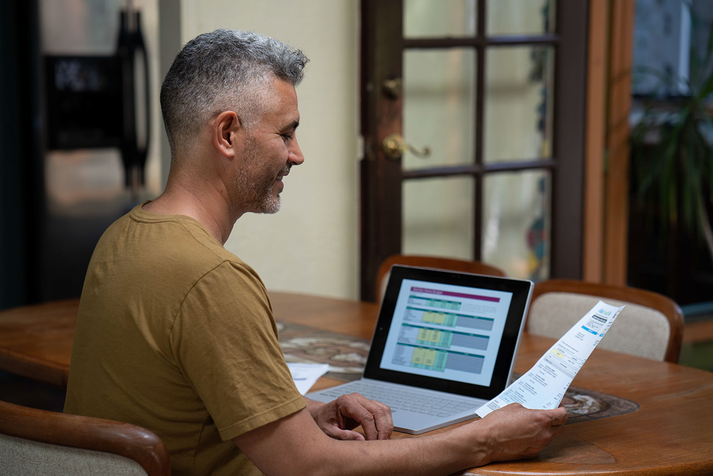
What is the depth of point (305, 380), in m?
3.26
